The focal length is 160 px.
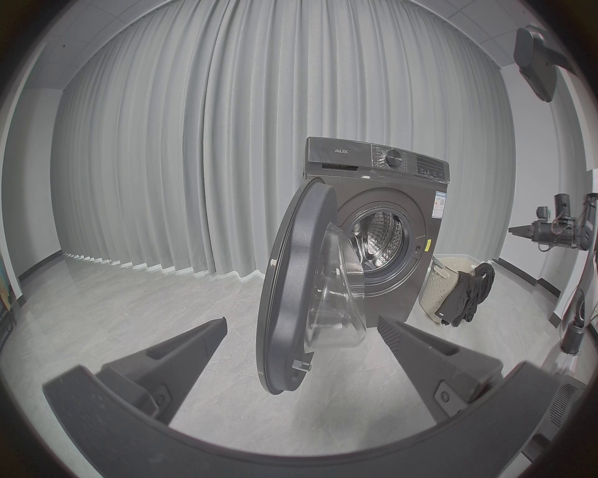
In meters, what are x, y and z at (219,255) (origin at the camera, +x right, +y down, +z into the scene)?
(-0.582, 0.124, 1.126)

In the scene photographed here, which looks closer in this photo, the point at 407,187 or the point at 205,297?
the point at 407,187

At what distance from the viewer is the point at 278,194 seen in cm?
104.6

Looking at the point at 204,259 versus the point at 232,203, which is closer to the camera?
the point at 232,203

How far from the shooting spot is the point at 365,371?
1.725 ft

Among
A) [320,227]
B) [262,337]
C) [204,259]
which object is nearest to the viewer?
[262,337]

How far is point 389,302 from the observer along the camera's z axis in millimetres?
681

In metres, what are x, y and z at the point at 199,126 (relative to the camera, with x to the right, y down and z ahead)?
(-0.630, -0.717, 0.802)

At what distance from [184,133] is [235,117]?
0.37m

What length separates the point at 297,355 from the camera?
0.607 feet

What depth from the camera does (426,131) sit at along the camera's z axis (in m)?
0.89

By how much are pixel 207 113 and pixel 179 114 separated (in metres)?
0.25

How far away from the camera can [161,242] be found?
109.4 centimetres

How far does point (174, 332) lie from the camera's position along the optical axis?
0.64 m

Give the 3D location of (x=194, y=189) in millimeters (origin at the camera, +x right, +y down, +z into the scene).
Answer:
(-714, -338, 977)

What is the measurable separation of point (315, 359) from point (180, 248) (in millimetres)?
1228

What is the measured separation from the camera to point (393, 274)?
631 mm

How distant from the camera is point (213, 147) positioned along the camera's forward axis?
892 millimetres

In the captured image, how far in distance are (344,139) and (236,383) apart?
96.4 cm

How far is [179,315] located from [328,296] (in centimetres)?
97.7

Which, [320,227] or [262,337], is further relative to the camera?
[320,227]

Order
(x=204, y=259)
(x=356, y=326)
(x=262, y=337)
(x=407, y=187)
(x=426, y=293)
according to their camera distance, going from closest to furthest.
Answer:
(x=262, y=337), (x=356, y=326), (x=407, y=187), (x=426, y=293), (x=204, y=259)

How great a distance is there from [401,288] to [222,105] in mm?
1468
